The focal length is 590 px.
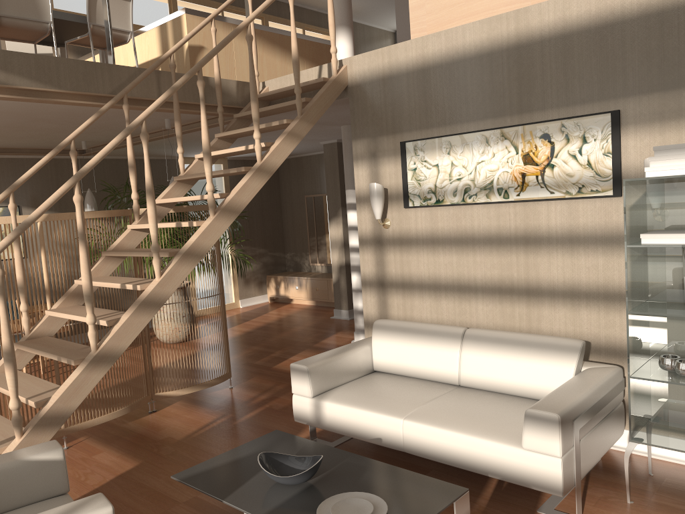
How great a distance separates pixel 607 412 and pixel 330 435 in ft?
5.91

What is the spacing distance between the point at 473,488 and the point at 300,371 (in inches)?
48.6

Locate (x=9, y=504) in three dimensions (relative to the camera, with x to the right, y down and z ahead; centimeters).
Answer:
(-141, 104, 250)

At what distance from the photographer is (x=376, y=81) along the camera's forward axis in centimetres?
447

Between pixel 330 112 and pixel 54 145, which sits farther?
pixel 54 145

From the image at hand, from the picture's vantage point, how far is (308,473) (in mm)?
2677

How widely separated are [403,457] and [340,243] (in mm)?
4577

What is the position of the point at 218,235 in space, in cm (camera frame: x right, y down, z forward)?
(-79, -13, 376)

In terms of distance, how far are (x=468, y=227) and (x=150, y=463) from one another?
8.59ft

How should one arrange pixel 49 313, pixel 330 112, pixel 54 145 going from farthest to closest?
pixel 54 145
pixel 330 112
pixel 49 313

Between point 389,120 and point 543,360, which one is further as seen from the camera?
point 389,120

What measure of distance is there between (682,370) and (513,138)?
5.58 feet

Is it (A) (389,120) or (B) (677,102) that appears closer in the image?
(B) (677,102)

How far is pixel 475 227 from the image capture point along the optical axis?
13.3ft

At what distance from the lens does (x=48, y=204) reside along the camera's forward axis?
300cm

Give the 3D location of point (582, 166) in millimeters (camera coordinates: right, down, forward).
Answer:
(1428, -538, 3522)

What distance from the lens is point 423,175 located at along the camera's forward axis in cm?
428

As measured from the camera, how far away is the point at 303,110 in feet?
14.3

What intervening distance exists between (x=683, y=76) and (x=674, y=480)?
84.1 inches

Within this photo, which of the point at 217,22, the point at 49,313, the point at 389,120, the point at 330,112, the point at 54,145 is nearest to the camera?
the point at 49,313

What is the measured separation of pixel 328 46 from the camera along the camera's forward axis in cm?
751

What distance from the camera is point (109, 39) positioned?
4340mm

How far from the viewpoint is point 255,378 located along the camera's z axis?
555 cm
